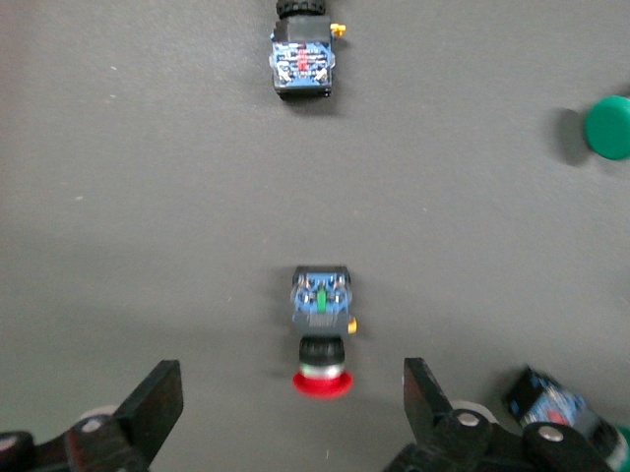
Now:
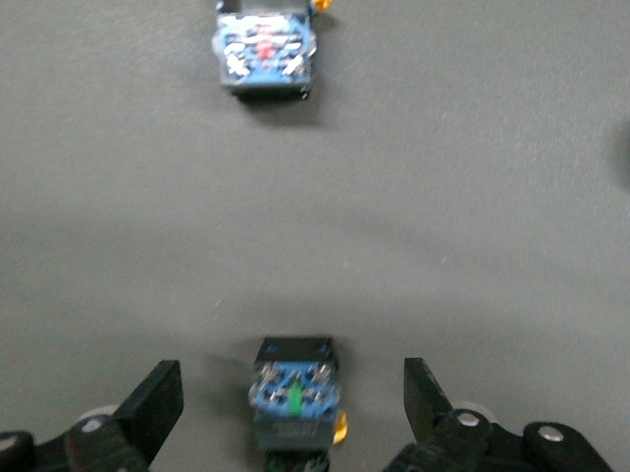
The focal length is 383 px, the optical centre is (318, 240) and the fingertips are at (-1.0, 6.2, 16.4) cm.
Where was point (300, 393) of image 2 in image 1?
[325, 296]
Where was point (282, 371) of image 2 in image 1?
[312, 280]
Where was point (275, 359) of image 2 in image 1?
[306, 271]
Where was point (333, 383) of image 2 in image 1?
[347, 290]
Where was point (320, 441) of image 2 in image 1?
[338, 329]
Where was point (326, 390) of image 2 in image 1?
[343, 294]
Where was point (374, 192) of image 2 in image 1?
[375, 161]
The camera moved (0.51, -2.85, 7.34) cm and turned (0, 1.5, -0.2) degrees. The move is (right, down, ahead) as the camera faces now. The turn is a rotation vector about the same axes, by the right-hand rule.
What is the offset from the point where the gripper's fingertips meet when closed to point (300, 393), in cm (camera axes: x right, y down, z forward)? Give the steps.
In image 1: (325, 296)
Lens distortion: small
Corrected for the turn = (325, 296) rotated by (0, -1.5, 0.2) degrees = (315, 296)
Disparity in y = 296 - 393 = -97 px
Pixels from centre = 296 - 240 = 56 px
Depth = (focal length * move down - pixels from centre * move ahead) / disparity = (383 * (-2.85) - 56 * 7.34) / (-97) = (-1091.55 - 411.04) / (-97) = -1502.59 / (-97) = 15.5 cm
Right of the camera = (x - centre x) * depth / focal length = (300 - 318) * 15.5 / 383 = -0.7 cm
Down from the camera = (y - centre y) * depth / focal length = (393 - 240) * 15.5 / 383 = 6.2 cm
Offset = (right, down, depth) - fingertips = (-0.7, 6.2, 15.5) - (-1.0, 6.2, 16.4) = (0.3, 0.0, -0.9) cm
Between the fingers? yes
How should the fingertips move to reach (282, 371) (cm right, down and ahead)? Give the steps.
In image 1: (312, 280)
Lens distortion: small
Corrected for the turn = (312, 280) rotated by (0, -1.5, 0.2) degrees = (302, 280)
Disparity in y = 280 - 371 = -91 px
Pixels from centre = 280 - 240 = 40 px
Depth = (focal length * move down - pixels from centre * move ahead) / disparity = (383 * (-2.85) - 40 * 7.34) / (-91) = (-1091.55 - 293.6) / (-91) = -1385.15 / (-91) = 15.2 cm
Right of the camera = (x - centre x) * depth / focal length = (282 - 318) * 15.2 / 383 = -1.4 cm
Down from the camera = (y - centre y) * depth / focal length = (371 - 240) * 15.2 / 383 = 5.2 cm
Offset = (right, down, depth) - fingertips = (-1.4, 5.2, 15.2) - (-1.0, 6.2, 16.4) = (-0.4, -1.0, -1.2) cm
Between the fingers? maybe
